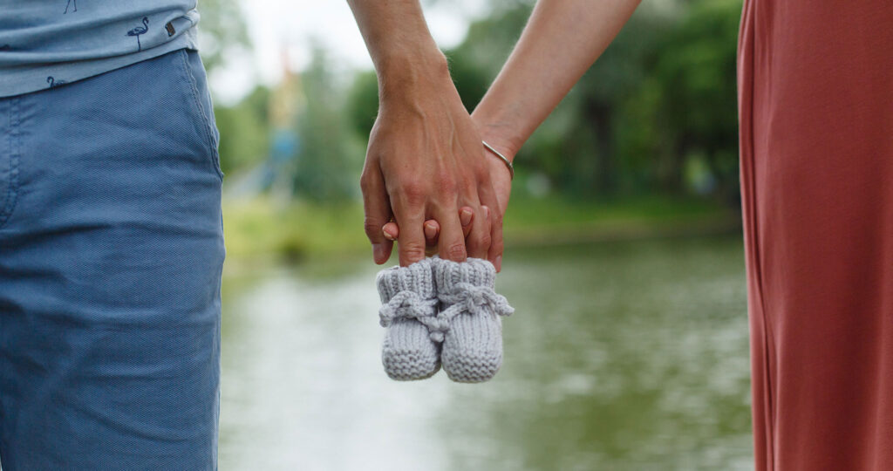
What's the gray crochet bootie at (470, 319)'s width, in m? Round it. 0.06 metres
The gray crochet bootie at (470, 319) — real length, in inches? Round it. 4 inches
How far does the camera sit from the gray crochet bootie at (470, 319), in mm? 1197 millimetres
